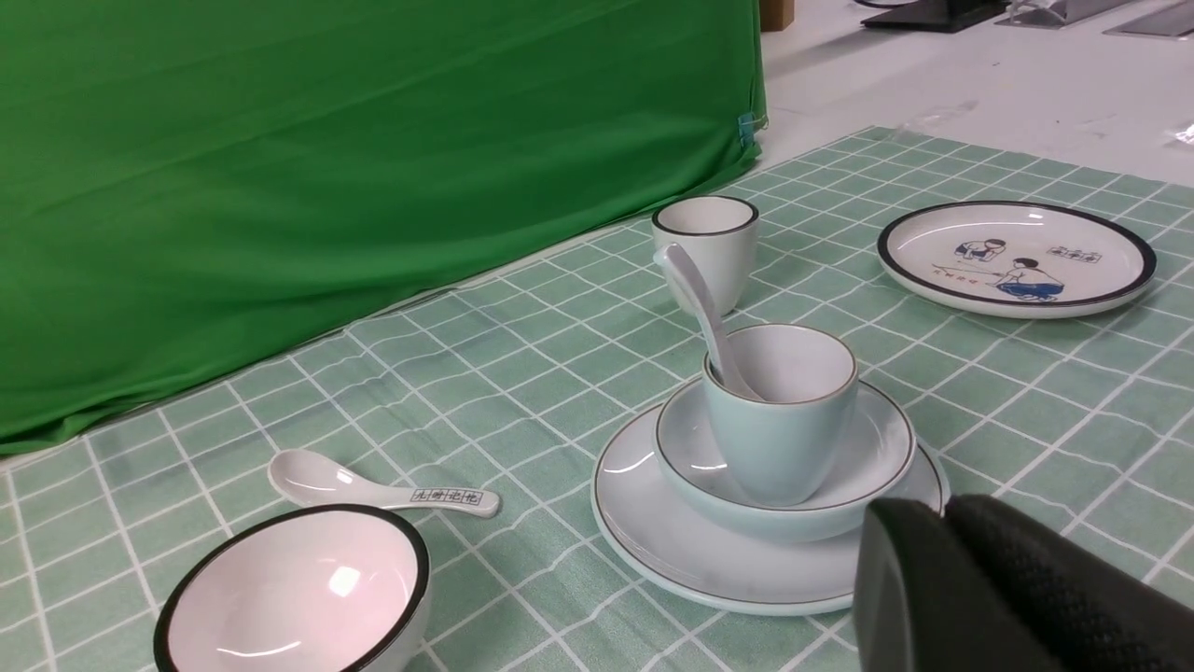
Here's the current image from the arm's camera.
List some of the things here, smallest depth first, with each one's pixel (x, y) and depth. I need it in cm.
1. white bowl with black rim: [328, 588]; 39.5 cm
2. light blue cup: [780, 449]; 40.1 cm
3. white plate with black rim: [650, 527]; 42.7 cm
4. white bowl with black rim: [877, 449]; 44.1 cm
5. white spoon: [303, 477]; 48.5 cm
6. white cup with black rim: [719, 233]; 58.3 cm
7. green cloth: [192, 193]; 58.9 cm
8. white plate with black rim: [1009, 259]; 66.0 cm

